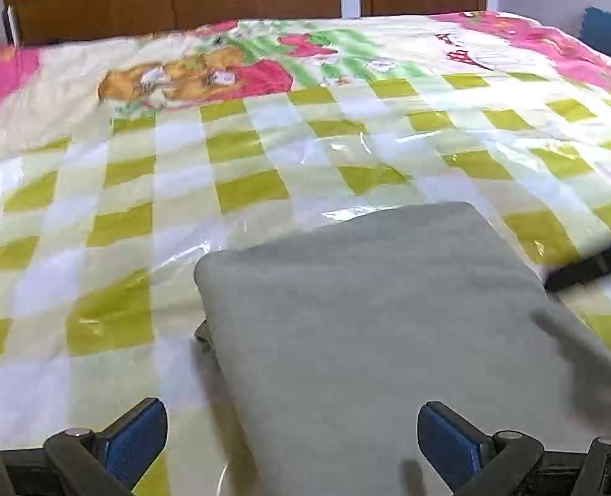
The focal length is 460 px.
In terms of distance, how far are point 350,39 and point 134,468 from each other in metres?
0.88

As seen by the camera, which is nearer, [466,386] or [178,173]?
[466,386]

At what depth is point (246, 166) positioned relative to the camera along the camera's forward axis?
0.42 m

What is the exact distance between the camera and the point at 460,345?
0.654 ft

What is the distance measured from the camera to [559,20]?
2.12 metres

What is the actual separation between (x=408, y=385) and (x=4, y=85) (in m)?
1.03

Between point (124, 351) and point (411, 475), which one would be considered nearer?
point (411, 475)

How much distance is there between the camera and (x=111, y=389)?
0.761ft

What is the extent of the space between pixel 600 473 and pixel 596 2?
2.63 metres

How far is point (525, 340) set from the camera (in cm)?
20.3

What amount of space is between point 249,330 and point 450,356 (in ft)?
0.29

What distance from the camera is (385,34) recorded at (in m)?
0.86

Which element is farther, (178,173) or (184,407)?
(178,173)

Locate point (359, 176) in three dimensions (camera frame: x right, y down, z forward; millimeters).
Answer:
(47, -63, 400)

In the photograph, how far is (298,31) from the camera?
2.977ft

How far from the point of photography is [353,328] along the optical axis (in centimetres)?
20.1

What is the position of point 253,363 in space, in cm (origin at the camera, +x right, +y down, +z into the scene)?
(-2.1, 4.7, 18.3)
